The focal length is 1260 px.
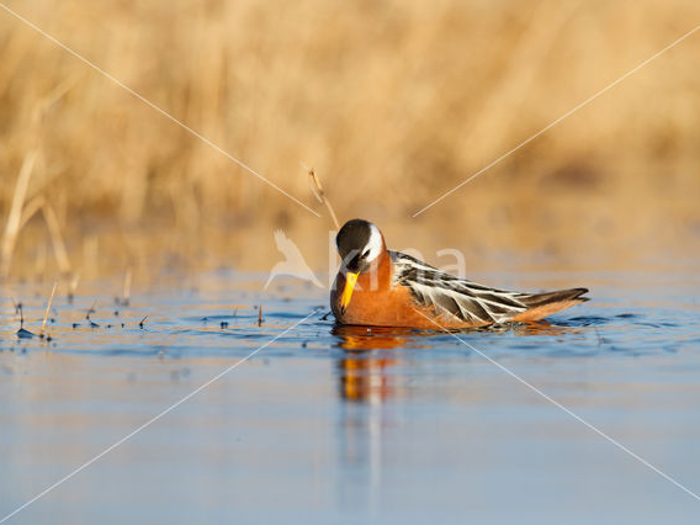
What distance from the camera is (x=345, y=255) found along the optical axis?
9.81m

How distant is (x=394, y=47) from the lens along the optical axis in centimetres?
1799

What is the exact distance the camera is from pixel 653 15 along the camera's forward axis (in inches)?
904

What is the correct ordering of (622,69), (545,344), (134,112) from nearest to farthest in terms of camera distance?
(545,344)
(134,112)
(622,69)

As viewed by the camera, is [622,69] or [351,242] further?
[622,69]

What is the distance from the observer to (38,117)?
1274cm

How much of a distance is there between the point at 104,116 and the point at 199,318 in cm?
682

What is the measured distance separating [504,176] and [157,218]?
7.09 meters

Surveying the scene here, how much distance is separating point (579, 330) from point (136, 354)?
3421 millimetres

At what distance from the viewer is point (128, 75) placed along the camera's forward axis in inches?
644

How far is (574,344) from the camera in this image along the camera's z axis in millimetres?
8932

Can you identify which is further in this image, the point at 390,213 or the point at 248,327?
the point at 390,213

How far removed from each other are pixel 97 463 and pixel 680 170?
759 inches

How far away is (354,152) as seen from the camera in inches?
689

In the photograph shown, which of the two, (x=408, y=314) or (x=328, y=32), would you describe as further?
(x=328, y=32)

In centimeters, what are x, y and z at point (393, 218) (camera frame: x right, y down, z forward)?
(64, -64, 1821)

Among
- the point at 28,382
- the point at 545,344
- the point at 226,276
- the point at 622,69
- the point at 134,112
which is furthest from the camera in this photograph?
the point at 622,69

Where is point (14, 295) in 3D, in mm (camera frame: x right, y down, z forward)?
(-3047, 296, 11434)

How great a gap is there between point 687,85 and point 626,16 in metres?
1.73

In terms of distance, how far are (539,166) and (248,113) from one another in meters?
7.29

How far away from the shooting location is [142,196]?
1713 cm

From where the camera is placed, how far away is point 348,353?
8.64 metres

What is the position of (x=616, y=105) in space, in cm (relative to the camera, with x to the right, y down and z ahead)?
(478, -281, 2242)
